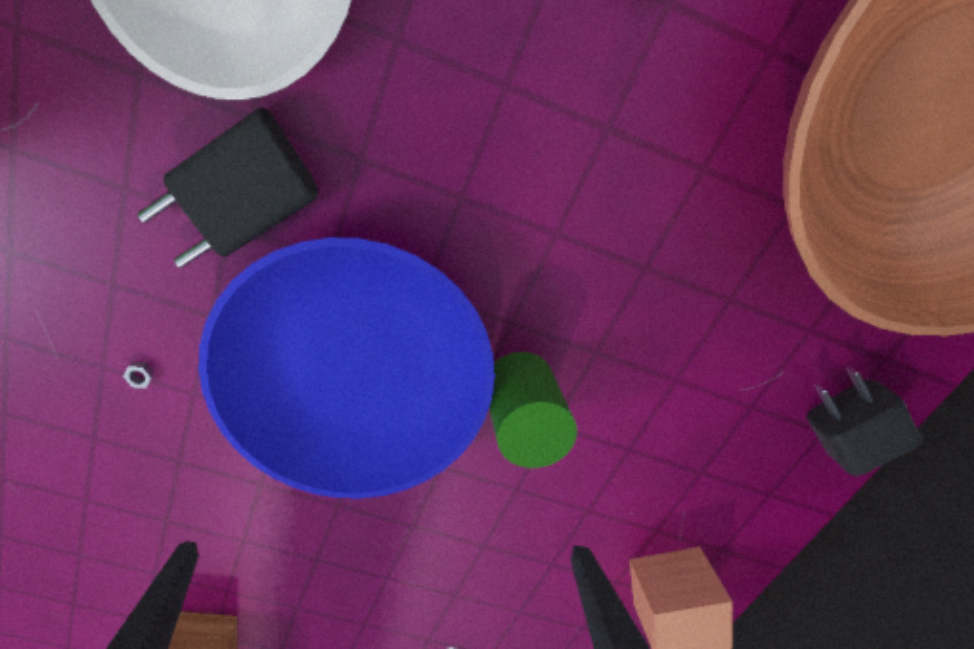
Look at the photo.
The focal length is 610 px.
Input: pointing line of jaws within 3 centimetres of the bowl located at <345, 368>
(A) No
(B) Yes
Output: B
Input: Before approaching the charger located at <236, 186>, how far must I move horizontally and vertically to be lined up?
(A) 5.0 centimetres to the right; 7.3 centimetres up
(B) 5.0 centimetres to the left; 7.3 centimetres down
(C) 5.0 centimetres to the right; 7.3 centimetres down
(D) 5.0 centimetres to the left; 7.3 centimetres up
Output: D
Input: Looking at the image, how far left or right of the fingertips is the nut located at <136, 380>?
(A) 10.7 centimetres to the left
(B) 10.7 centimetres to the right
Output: A
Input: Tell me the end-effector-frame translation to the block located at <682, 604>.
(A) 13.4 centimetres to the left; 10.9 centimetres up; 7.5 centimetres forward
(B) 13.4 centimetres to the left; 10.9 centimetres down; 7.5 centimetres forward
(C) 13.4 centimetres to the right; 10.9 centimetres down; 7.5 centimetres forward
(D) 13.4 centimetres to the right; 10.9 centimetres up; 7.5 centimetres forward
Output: C
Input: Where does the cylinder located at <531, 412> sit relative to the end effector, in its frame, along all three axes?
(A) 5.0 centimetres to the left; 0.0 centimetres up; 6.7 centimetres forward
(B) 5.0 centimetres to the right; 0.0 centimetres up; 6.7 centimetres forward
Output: B
